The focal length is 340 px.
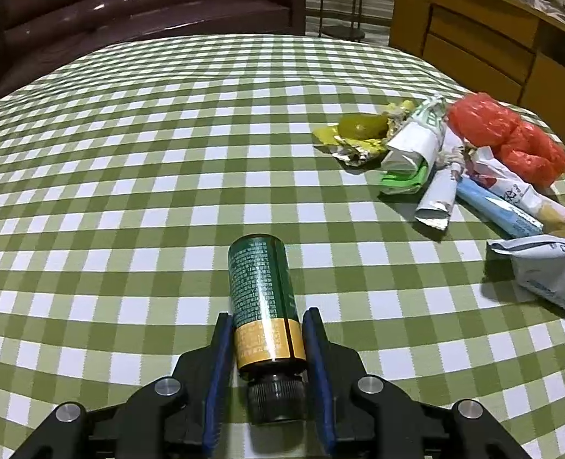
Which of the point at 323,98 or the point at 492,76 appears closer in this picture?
the point at 323,98

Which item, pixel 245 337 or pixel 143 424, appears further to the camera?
pixel 245 337

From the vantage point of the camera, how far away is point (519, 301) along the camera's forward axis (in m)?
0.144

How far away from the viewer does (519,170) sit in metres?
0.182

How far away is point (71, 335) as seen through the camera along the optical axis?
12.9cm

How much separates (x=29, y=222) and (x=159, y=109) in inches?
5.68

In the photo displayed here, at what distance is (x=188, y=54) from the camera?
1.308ft

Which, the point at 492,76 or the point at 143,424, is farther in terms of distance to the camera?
the point at 492,76

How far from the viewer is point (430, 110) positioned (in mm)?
198

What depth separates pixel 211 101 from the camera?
26.7 cm

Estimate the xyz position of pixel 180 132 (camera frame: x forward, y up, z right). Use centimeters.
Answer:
(23.5, 7.3, -7.5)

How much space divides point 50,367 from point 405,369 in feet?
0.522

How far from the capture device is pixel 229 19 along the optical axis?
4.915 feet

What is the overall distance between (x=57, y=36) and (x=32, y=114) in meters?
1.788

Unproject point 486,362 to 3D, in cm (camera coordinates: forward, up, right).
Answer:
(12.4, -6.0, 9.5)

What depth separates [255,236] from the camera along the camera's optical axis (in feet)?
0.422

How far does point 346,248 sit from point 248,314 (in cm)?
7.4

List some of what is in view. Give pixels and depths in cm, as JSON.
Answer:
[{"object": "green bottle", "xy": [262, 299], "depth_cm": 11.1}, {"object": "checked tablecloth", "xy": [99, 180], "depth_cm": 20.0}, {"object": "red bag", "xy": [508, 136], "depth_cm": 18.7}]
